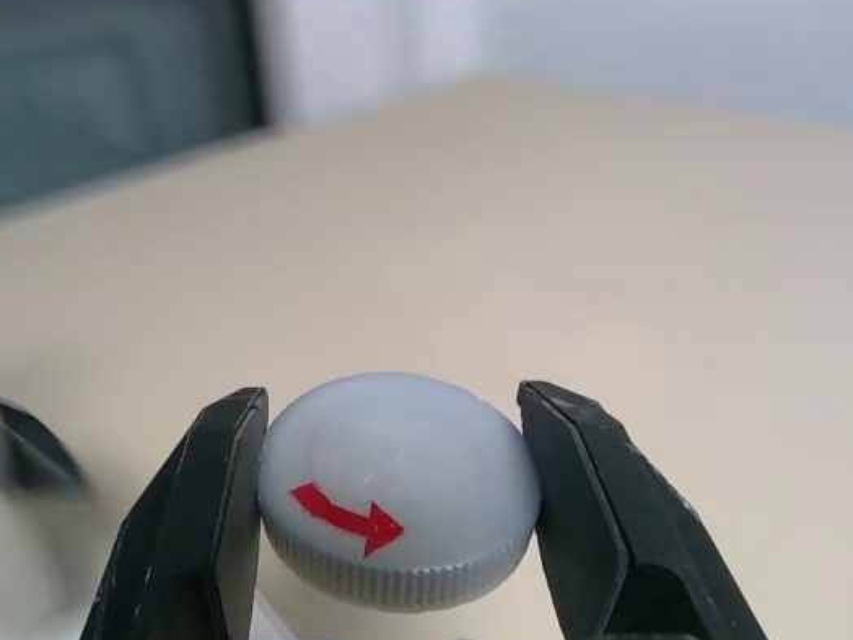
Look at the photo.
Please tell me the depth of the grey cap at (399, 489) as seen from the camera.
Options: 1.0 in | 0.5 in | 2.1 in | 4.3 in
4.3 in
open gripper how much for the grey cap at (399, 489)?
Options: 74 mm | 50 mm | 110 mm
50 mm
